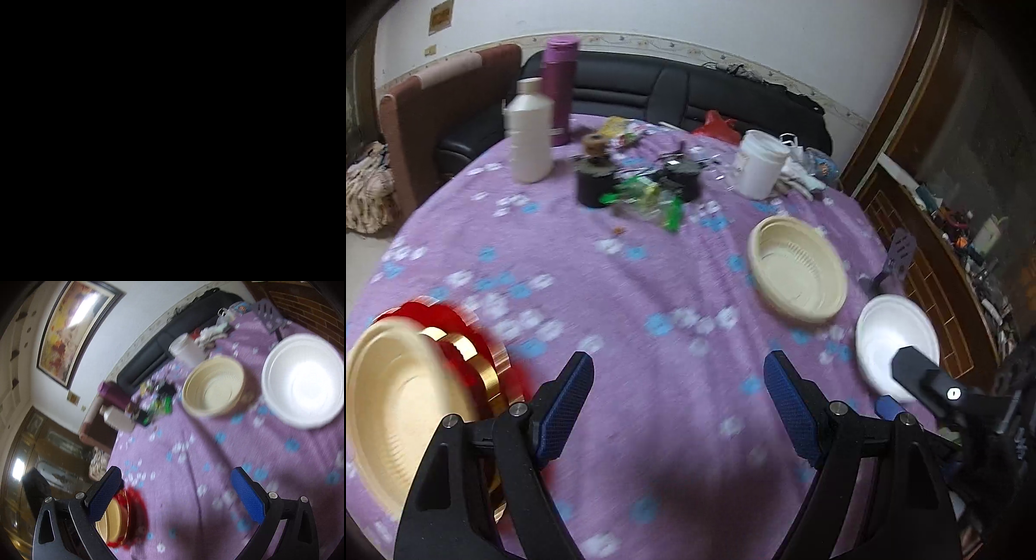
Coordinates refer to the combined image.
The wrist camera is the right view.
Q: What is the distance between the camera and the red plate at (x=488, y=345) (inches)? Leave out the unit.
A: 6.3
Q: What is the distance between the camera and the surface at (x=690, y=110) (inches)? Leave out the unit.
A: 45.9
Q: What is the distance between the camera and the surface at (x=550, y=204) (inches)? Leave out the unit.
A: 12.9
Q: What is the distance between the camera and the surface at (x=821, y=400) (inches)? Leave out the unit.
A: 3.0
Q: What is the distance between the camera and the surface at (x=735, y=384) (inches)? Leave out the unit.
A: 9.5
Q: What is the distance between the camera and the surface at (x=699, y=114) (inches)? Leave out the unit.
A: 46.3
